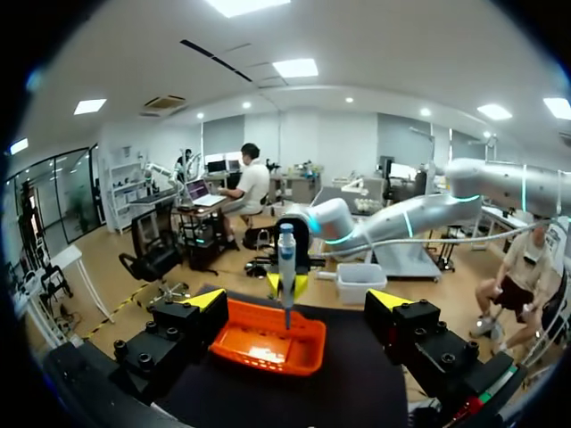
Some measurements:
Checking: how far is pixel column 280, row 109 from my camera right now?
It's roughly 4.39 metres from the lens.
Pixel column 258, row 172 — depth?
2.18 metres.
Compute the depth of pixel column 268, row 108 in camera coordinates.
Roughly 4.27 metres from the viewpoint.
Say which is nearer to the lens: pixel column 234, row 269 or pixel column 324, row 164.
Going with pixel column 234, row 269.
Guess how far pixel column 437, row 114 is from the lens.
Maybe 2.87 metres.
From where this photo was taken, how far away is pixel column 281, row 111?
It's about 4.55 metres away.
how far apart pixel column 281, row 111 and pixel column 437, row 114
Best guess: 4.05 metres.
